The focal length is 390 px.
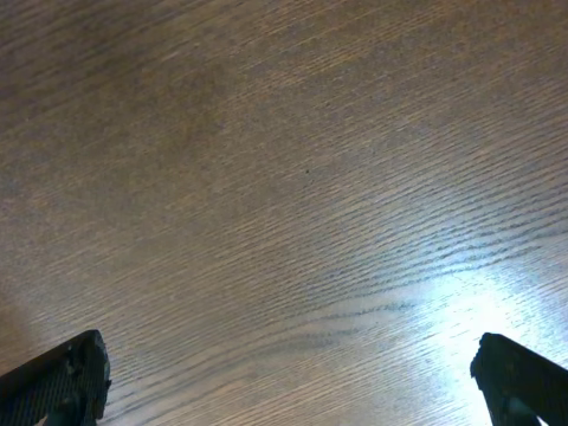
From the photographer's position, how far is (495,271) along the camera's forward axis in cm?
20.9

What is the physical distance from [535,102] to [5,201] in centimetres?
27.1

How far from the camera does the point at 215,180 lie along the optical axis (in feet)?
0.63

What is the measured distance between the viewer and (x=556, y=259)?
0.688 ft

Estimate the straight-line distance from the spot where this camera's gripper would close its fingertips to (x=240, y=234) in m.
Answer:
0.11

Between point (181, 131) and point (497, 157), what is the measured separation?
161 millimetres

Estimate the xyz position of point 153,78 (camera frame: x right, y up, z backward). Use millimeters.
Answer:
(-62, 64, -182)

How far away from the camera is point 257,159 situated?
0.19 metres

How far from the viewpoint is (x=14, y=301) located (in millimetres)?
200

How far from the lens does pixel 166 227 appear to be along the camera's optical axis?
7.72 inches

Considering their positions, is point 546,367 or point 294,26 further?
point 294,26

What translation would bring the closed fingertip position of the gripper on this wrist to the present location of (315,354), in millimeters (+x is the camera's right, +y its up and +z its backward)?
(16, -45, -120)

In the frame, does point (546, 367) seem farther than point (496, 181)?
No

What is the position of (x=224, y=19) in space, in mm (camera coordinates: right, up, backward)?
(-28, 90, -178)

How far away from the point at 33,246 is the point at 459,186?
0.22 m

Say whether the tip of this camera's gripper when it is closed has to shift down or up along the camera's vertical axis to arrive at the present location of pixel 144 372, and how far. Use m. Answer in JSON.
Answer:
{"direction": "down", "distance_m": 0.053}

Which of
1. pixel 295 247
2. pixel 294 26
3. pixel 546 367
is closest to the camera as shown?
pixel 546 367

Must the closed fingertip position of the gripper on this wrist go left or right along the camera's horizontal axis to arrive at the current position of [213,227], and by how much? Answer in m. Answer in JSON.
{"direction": "left", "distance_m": 0.037}

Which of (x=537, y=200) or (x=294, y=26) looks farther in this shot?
(x=537, y=200)

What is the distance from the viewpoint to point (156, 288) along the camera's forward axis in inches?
7.97

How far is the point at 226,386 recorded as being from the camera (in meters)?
0.22

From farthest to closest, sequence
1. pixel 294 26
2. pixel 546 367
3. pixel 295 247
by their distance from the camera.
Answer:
1. pixel 295 247
2. pixel 294 26
3. pixel 546 367

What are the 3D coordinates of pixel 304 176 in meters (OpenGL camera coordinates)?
(0.011, 0.018, -0.194)

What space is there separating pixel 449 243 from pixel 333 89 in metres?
0.10

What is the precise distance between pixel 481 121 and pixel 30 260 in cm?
24.0

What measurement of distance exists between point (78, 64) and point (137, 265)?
0.10 metres

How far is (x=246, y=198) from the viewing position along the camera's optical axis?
0.20m
